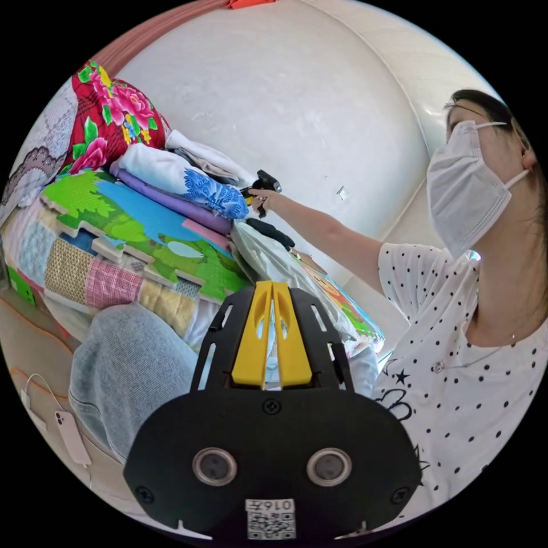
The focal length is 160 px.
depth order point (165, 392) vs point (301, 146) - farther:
point (301, 146)
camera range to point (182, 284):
25 centimeters
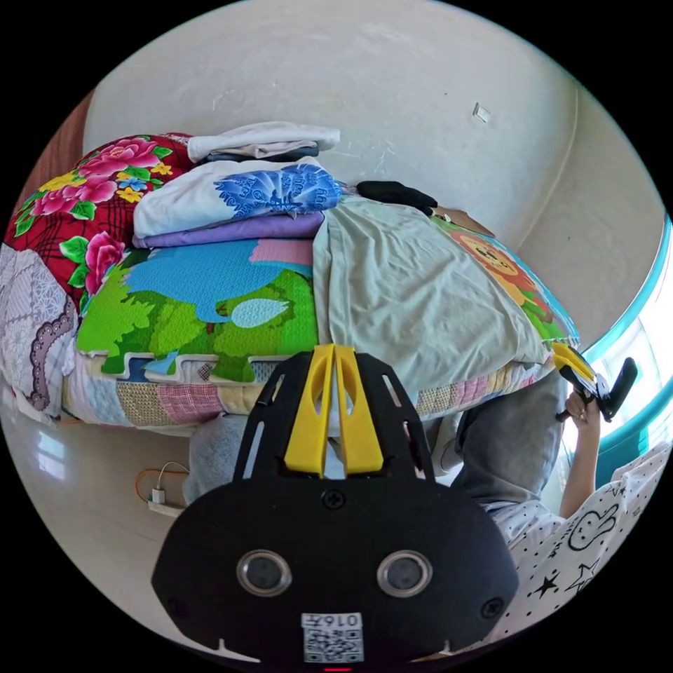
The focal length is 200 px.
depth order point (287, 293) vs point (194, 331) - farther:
point (287, 293)
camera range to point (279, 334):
25 centimeters
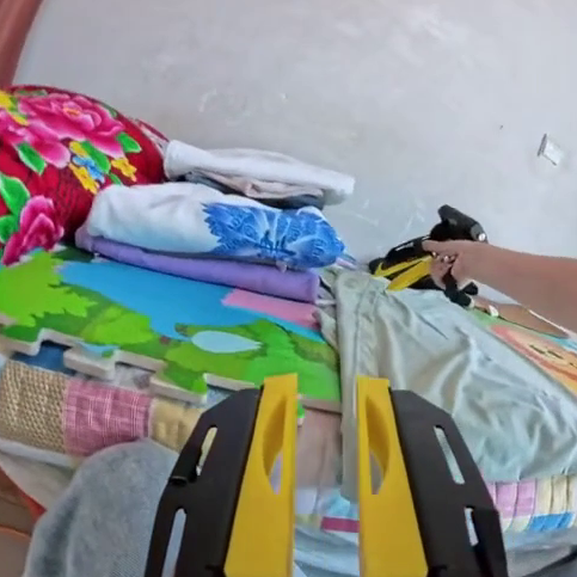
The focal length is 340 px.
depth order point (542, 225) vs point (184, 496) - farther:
point (542, 225)
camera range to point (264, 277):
61 centimeters
